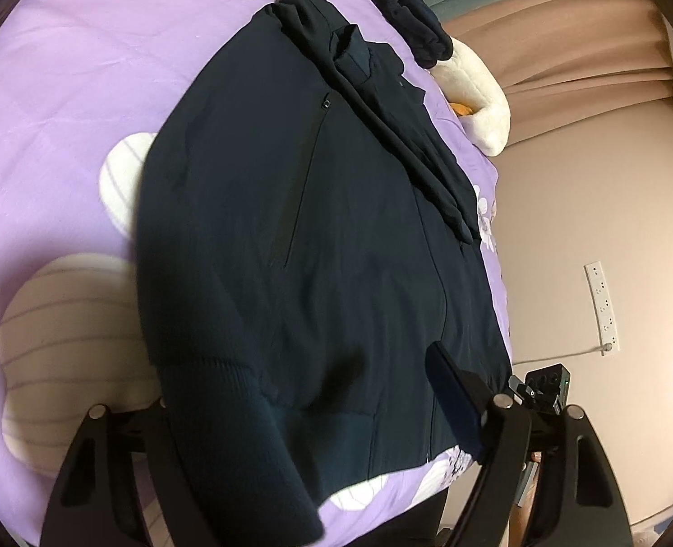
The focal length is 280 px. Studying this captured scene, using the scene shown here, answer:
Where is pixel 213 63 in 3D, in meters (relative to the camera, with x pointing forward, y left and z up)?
(0.119, 0.074, 0.126)

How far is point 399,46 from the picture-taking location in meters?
0.507

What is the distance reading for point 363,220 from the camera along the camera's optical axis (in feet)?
0.635

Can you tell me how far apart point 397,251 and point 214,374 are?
7.11 inches

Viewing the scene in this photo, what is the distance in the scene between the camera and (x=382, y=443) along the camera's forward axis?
0.149 meters

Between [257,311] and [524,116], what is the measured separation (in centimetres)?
184.6

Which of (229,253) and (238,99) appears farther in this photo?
(238,99)

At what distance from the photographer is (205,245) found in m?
0.093

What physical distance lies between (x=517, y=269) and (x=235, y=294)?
137.2 cm

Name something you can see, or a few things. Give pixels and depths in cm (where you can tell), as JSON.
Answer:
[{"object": "purple bedspread", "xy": [66, 134]}, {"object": "white plush toy", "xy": [481, 103], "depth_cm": 68.6}, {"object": "thick ribbed knit hem", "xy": [255, 437], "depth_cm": 5.8}, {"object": "dark navy jacket", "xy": [318, 265], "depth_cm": 14.3}]

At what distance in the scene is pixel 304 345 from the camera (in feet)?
0.390

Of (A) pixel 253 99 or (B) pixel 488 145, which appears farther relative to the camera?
(B) pixel 488 145

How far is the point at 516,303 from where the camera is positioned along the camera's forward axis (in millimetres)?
1073

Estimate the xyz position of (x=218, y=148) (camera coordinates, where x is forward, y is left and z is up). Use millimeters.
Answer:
(112, 55, 58)

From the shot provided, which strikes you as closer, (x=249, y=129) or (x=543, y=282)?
(x=249, y=129)

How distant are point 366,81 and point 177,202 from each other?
267mm

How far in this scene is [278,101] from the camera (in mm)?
157

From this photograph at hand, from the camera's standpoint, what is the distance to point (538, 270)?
3.449 ft
